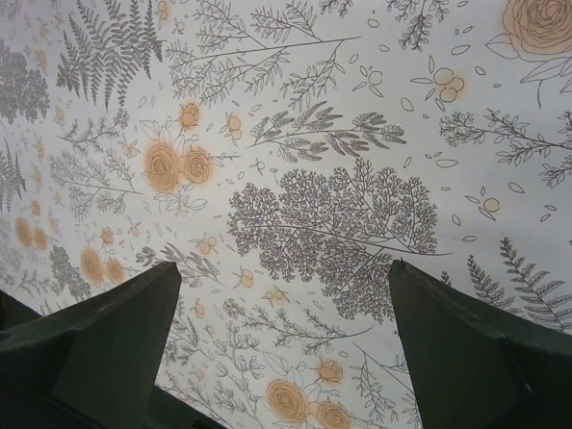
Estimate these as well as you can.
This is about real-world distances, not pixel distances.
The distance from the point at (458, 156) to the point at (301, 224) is 4 inches.
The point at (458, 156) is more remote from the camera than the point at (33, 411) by 5 inches.
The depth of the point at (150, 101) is 12 inches.
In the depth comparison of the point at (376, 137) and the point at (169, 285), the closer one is the point at (169, 285).
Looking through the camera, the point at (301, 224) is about 10 inches away.
